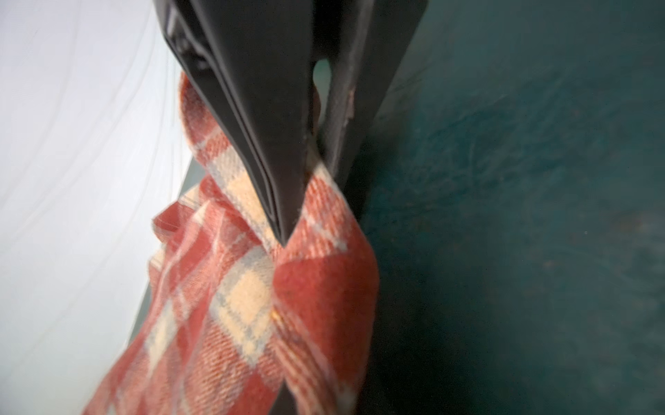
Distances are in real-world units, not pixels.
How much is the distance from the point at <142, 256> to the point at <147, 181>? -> 0.138 meters
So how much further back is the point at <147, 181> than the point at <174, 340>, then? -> 0.302 meters
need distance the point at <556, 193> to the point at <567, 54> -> 0.045 meters
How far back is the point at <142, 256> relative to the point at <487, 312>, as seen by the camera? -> 0.378 meters
